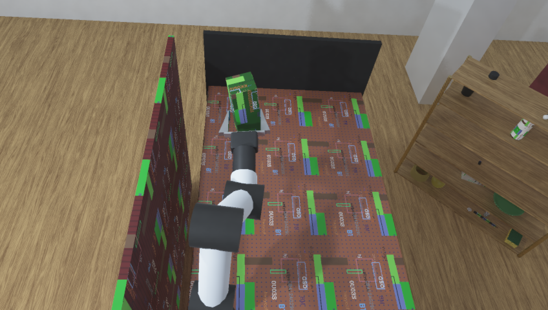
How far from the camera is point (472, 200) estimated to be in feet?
6.90

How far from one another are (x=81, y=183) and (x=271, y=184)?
4.249 feet

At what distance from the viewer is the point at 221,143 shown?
1.41 metres

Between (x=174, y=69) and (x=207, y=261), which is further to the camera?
(x=174, y=69)

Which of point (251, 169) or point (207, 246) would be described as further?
point (251, 169)

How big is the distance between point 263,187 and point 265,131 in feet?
0.64

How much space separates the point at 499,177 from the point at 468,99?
451 millimetres

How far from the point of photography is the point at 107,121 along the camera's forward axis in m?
2.40

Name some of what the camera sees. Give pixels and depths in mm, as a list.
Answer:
- box (244, 102): 1079 mm

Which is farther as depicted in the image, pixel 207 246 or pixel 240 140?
pixel 240 140

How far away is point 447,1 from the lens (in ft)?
7.93

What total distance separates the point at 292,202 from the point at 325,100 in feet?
1.67

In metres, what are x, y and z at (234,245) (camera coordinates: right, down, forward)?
(-0.076, 0.173, 0.751)

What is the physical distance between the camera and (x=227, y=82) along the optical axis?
3.495 ft

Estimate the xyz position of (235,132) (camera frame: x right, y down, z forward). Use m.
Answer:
(-0.105, -0.061, 1.077)

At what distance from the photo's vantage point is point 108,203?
6.743 ft

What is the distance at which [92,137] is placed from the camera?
2.31m

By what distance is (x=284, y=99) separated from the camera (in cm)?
157.6
